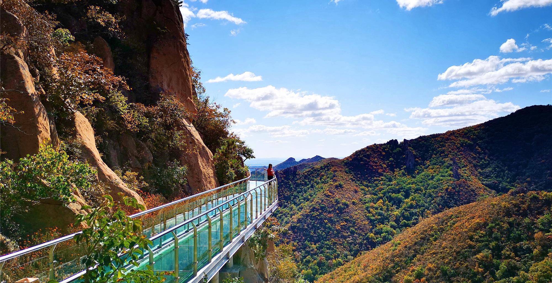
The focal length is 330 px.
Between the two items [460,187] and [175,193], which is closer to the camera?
[175,193]

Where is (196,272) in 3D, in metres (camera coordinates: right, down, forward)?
(-1.45, 2.38, 6.01)

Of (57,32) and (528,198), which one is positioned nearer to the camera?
(57,32)

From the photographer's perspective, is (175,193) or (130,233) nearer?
(130,233)

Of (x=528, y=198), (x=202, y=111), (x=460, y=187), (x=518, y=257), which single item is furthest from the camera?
(x=460, y=187)

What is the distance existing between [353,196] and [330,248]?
51.1 feet

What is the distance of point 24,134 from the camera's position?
716 cm

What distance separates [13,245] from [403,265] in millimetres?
37312

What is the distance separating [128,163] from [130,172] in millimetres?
1122

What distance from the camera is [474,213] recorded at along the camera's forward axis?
38.5 meters

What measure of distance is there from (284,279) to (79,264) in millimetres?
17853

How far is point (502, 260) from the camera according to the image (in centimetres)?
3066

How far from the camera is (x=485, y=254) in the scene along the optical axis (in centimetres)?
3112

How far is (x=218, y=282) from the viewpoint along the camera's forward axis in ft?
28.5

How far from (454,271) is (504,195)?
604 inches

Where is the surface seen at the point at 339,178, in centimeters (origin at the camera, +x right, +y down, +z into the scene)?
(1327, 775, 6906)

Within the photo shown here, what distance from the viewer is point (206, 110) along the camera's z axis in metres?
19.2

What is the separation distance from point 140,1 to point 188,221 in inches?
599

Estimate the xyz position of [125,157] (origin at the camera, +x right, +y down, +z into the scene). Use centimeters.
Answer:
(-564, 59, 1240)

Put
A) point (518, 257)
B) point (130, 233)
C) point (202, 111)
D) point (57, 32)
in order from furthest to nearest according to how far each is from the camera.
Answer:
point (518, 257)
point (202, 111)
point (57, 32)
point (130, 233)

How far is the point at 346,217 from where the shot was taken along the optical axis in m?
56.3

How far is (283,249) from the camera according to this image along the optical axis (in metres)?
25.4

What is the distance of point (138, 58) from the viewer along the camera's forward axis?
51.4 feet
